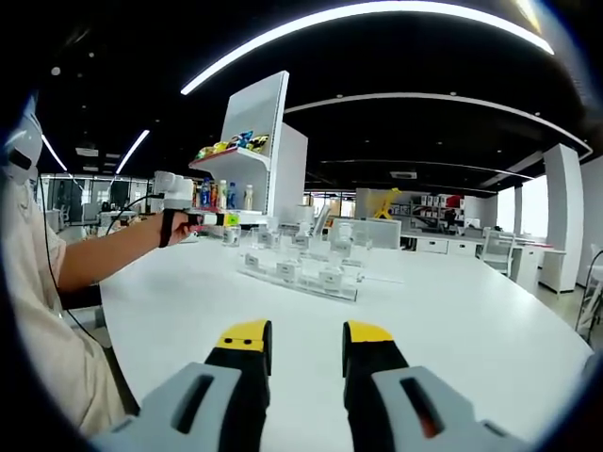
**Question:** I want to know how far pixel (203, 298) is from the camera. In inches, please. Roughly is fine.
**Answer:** 13 in.

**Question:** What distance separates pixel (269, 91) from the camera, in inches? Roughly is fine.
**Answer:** 51 in.

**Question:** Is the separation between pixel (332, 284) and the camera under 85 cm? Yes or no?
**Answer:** Yes.

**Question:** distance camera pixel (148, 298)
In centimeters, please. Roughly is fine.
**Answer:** 27 cm.

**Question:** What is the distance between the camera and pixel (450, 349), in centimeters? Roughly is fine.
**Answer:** 19 cm.

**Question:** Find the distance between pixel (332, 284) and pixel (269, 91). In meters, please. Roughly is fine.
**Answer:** 1.54 m.

